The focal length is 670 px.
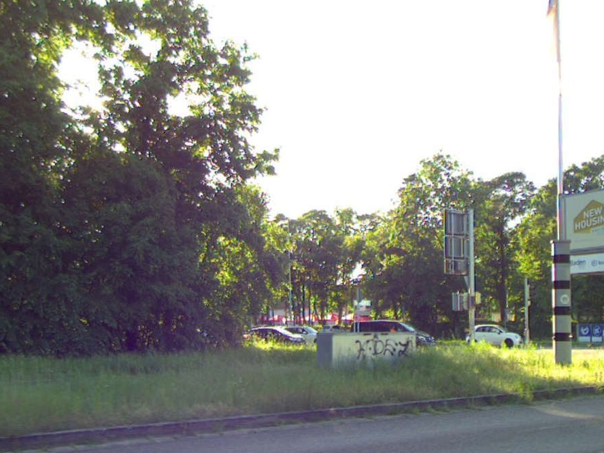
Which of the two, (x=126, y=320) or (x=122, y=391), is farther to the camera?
(x=126, y=320)

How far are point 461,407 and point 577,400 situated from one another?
2.26 meters

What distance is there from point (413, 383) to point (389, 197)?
57.6 metres

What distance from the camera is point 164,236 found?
27145 mm

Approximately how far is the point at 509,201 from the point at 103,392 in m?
77.2

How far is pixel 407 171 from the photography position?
70.7 metres

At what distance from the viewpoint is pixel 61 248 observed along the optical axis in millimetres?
24256

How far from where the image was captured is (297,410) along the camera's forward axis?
901 centimetres

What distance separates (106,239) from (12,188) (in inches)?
185

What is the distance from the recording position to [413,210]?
7046 cm

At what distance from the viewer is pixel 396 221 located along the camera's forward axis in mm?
66070

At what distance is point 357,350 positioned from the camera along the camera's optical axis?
43.2 ft

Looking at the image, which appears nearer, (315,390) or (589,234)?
(315,390)

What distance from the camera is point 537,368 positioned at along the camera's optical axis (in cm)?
1432

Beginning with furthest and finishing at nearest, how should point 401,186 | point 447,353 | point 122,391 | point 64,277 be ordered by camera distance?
point 401,186 → point 64,277 → point 447,353 → point 122,391

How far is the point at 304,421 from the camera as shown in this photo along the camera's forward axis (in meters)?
8.70

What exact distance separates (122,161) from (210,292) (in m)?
7.26

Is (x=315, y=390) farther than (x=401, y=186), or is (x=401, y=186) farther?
(x=401, y=186)

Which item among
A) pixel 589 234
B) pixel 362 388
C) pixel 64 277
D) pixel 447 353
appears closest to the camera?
pixel 362 388

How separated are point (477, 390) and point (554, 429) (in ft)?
9.33

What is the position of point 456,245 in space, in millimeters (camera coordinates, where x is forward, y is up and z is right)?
(37209, -1083, 8346)

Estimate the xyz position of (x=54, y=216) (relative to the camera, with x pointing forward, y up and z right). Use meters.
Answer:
(26.08, 0.37, -9.78)

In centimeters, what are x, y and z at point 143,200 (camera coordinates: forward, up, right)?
(2648, 99, -632)
